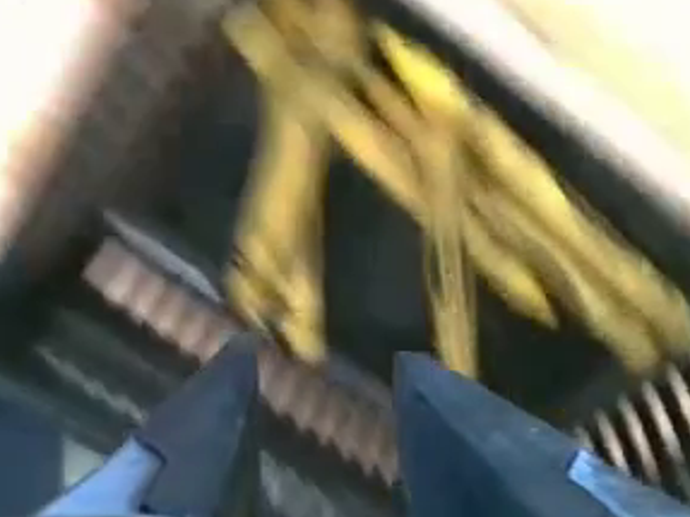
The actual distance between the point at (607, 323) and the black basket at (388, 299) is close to 5.1 cm.
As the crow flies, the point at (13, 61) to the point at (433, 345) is 12.4 cm.
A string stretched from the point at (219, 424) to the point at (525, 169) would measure 10.8 cm.
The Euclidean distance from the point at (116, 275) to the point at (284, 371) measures 4.9 cm.
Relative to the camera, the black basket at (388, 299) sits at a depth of 19.5 cm.
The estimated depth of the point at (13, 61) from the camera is 17.5 cm.
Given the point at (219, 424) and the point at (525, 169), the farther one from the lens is the point at (525, 169).
